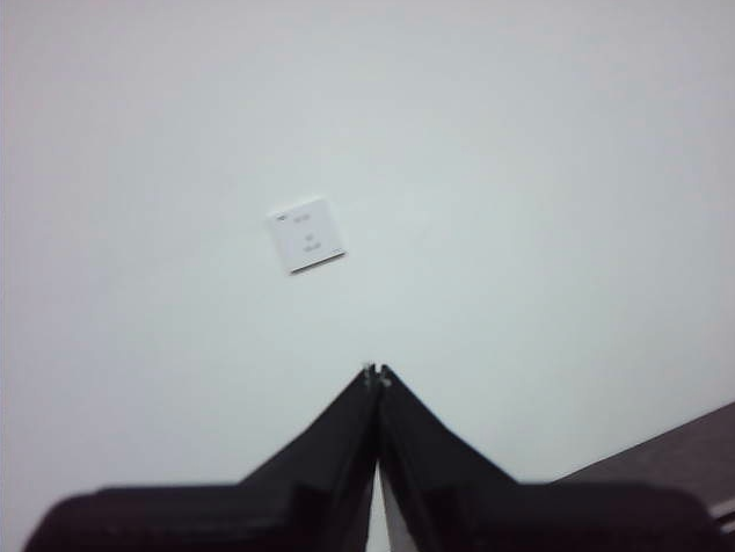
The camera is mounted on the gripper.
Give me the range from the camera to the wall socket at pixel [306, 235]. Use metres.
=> about 0.81m
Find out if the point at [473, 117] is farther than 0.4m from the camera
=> yep
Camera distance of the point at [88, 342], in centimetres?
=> about 79cm
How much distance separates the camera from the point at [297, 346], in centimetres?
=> about 82cm
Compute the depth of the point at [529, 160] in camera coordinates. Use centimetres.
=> about 84cm
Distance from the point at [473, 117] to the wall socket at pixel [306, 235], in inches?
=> about 13in
